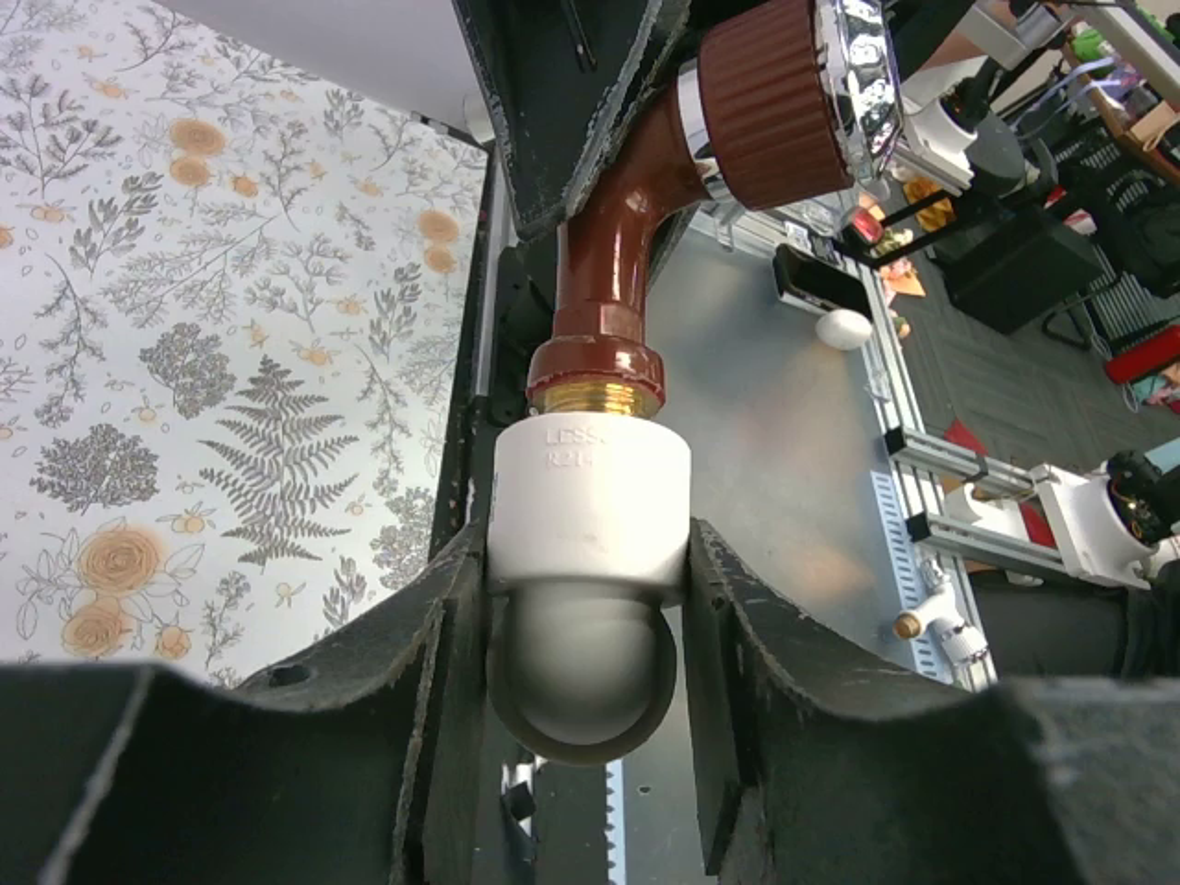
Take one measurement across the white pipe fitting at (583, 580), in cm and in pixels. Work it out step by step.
Actual span ≈ 6.1 cm
Edges: (567, 760), (599, 413)
Span in pixels = sqrt((599 - 567)^2 + (760 - 413)^2) = 348 px
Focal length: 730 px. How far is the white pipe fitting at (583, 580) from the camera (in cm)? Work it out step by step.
Distance from the camera = focal length * actual span / span in pixels = 730 * 6.1 / 348 = 12.8 cm
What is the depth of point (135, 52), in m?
0.588
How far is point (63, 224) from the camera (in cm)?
49.0
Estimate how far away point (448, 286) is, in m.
0.637
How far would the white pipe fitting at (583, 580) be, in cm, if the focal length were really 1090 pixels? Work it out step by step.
Distance from the camera = focal length * actual span / span in pixels = 1090 * 6.1 / 348 = 19.1 cm
